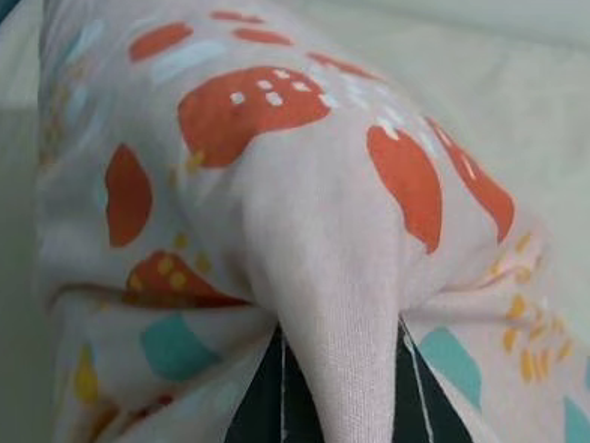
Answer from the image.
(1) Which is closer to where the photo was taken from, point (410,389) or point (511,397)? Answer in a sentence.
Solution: Of point (410,389) and point (511,397), nearest the camera position is point (410,389).
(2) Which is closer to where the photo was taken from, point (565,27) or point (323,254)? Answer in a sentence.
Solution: Of point (565,27) and point (323,254), nearest the camera position is point (323,254).
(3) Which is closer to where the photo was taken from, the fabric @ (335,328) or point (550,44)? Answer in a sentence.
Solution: Of the fabric @ (335,328) and point (550,44), nearest the camera position is the fabric @ (335,328).
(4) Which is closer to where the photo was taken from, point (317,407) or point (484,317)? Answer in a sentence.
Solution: Of point (317,407) and point (484,317), nearest the camera position is point (317,407).
